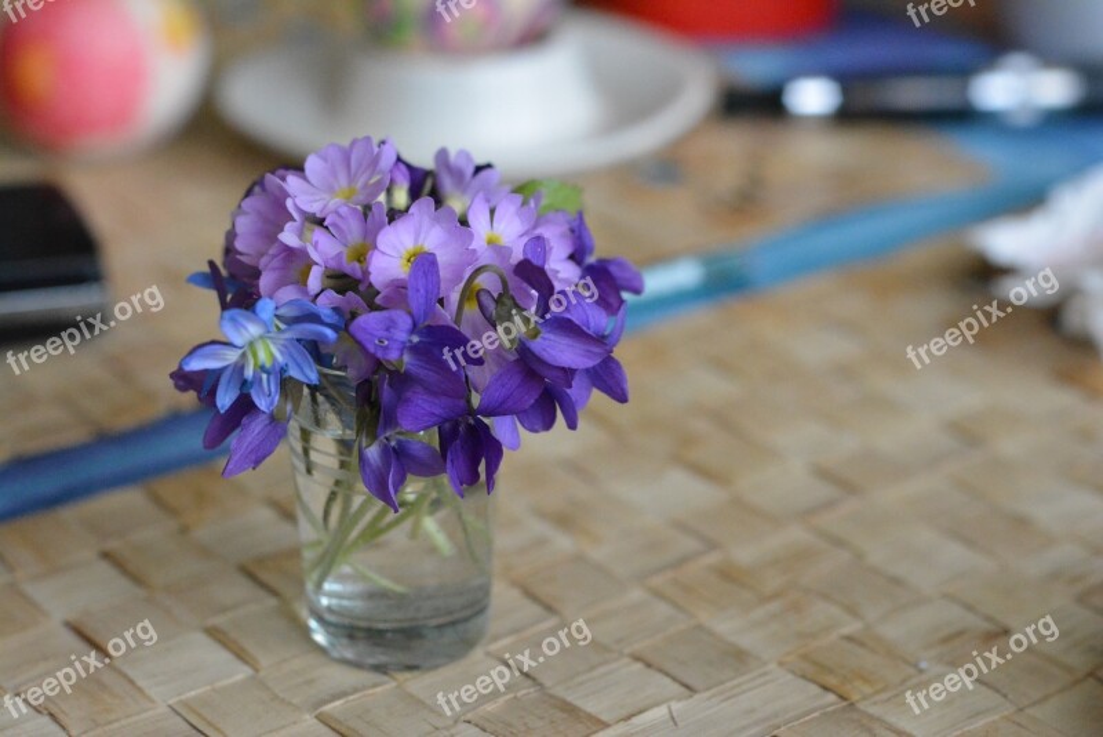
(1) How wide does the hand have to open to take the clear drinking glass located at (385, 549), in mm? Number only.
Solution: 42
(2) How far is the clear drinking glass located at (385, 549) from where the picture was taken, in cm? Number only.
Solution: 49.1
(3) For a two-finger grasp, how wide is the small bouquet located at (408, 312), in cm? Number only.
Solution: 8.0
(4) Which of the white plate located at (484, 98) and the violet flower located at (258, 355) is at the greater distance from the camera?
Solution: white plate
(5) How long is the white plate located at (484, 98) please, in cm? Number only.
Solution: 15.8
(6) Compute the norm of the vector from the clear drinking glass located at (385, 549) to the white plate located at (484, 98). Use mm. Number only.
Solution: 287
